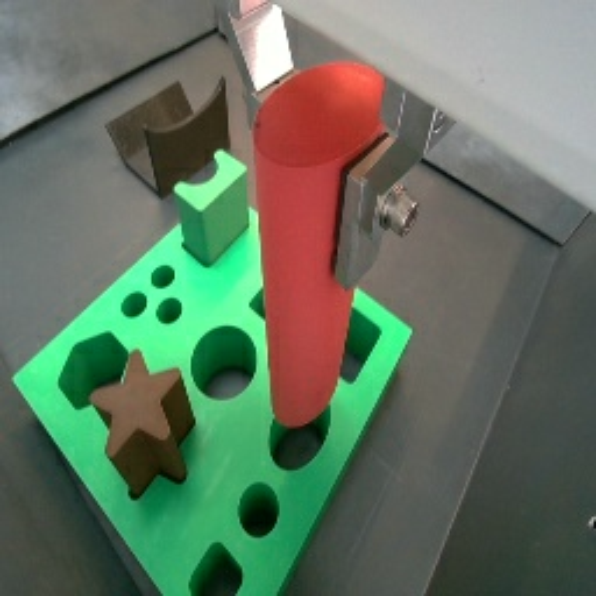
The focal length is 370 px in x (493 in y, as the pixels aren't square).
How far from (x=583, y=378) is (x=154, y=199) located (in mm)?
449

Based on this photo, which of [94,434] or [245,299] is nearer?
[94,434]

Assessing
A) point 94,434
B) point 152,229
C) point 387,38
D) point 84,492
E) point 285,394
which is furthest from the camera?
point 152,229

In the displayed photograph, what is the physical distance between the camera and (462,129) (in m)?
0.486

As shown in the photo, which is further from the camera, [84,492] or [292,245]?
[84,492]

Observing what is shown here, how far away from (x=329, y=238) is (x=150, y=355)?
20.2 centimetres

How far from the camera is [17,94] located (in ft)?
1.645

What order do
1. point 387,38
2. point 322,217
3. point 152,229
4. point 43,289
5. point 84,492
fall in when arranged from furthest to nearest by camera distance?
point 152,229 → point 43,289 → point 84,492 → point 322,217 → point 387,38

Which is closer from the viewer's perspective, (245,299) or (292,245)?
(292,245)

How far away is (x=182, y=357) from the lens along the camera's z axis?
29.2 centimetres

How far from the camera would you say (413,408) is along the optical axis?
0.332 m

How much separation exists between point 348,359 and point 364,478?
8.6 centimetres

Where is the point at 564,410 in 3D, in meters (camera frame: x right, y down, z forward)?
(0.192, 0.058, 0.253)

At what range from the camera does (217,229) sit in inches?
12.88

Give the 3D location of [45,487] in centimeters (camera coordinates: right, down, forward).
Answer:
(-18.1, 10.4, 26.7)

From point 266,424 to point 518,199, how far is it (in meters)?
0.395

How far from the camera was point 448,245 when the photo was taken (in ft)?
1.426

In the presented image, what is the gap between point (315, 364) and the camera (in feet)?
0.609

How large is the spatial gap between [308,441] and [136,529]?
14.2cm

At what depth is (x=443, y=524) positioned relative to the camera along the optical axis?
0.285 m

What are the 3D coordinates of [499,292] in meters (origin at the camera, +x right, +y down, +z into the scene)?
(0.232, -0.007, 0.402)

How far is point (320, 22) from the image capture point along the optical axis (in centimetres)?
7.5

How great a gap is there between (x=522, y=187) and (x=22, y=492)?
0.562 metres
